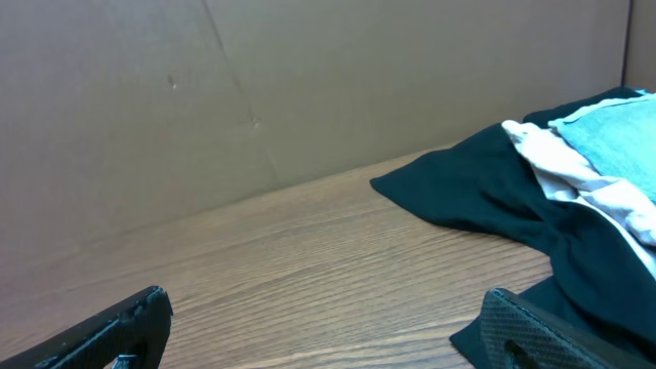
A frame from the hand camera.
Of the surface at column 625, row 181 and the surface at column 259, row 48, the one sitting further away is the surface at column 259, row 48.
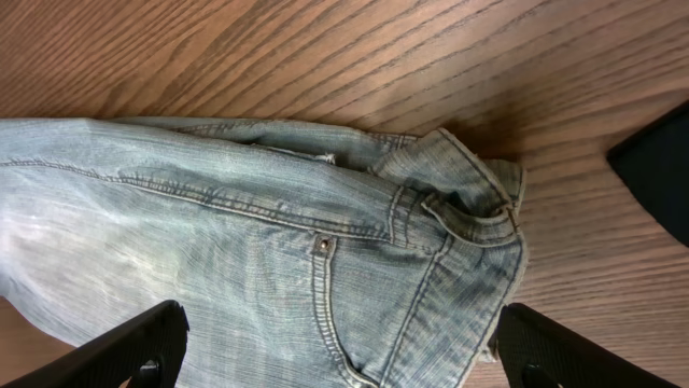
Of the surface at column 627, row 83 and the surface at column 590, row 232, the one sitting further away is the surface at column 590, row 232.
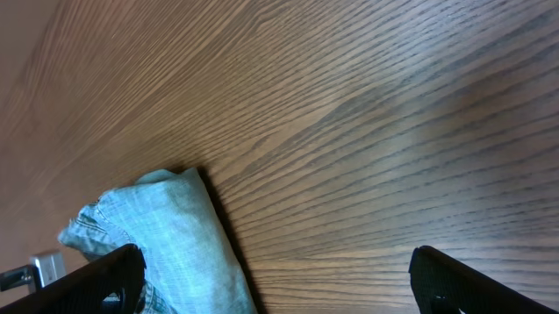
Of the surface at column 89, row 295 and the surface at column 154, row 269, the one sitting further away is the surface at column 154, row 269.
